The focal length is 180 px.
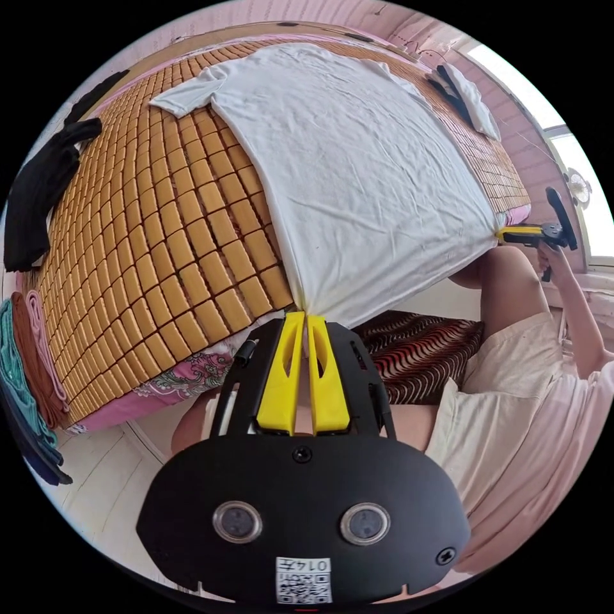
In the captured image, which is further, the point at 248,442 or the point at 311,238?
the point at 311,238

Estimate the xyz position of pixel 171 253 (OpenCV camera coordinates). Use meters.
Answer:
(-0.140, -0.060, 0.144)

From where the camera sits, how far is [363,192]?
0.572ft

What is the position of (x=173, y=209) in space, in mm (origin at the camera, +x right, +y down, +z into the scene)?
(-145, -111, 139)

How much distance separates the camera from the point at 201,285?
0.153m

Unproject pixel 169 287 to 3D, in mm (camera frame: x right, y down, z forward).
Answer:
(-139, -26, 146)

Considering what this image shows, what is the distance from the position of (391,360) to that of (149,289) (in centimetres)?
36.9

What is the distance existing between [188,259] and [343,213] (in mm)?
166

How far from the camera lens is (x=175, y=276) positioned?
147 mm

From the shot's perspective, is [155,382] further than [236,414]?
Yes

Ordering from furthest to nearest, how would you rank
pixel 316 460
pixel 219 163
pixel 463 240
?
pixel 463 240, pixel 219 163, pixel 316 460

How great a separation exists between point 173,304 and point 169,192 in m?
0.128

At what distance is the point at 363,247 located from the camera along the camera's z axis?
180 mm

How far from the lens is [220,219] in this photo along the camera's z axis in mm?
153

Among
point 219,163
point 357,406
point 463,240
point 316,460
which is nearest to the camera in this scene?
point 316,460

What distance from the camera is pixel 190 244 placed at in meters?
0.148

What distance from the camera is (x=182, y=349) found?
15.3cm

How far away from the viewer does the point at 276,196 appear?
0.159 meters

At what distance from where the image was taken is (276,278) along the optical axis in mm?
166

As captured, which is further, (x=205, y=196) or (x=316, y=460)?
(x=205, y=196)

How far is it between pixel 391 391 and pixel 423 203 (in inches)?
10.74

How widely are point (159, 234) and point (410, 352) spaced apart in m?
0.408

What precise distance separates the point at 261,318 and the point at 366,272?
0.392ft
